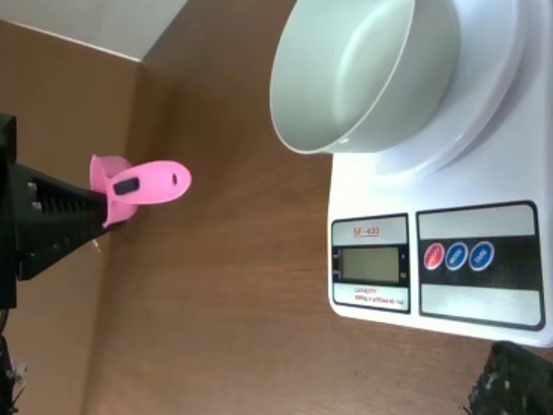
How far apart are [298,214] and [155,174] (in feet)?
0.593

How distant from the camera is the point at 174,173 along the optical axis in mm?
239

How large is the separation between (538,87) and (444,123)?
43 mm

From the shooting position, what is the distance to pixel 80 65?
3.199 ft

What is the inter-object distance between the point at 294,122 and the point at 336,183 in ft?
0.196

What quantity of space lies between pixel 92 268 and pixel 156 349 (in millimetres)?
379

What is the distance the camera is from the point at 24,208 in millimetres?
277

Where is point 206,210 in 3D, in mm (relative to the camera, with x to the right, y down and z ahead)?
(-84, 3, 578)

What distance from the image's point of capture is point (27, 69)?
0.920m

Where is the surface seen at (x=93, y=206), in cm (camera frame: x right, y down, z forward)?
(-12.0, -0.1, 31.4)

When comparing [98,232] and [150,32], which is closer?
[98,232]

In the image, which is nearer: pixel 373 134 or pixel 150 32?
pixel 373 134

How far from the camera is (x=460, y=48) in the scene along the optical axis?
9.48 inches

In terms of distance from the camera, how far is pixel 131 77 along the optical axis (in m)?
1.030

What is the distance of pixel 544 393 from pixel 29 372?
37.81 inches

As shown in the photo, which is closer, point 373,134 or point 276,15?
point 373,134

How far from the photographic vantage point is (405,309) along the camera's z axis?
275 mm

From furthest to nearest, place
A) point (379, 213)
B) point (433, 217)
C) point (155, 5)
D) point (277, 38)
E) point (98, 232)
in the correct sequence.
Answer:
point (155, 5) → point (277, 38) → point (98, 232) → point (379, 213) → point (433, 217)

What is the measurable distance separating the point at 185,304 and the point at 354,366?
0.984 ft

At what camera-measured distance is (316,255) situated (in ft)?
1.237

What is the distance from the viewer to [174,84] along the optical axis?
0.789 m

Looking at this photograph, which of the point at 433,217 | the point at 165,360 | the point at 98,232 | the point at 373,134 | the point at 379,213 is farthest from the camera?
the point at 165,360

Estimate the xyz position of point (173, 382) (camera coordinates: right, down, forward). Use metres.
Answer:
(-0.120, 0.201, 0.564)
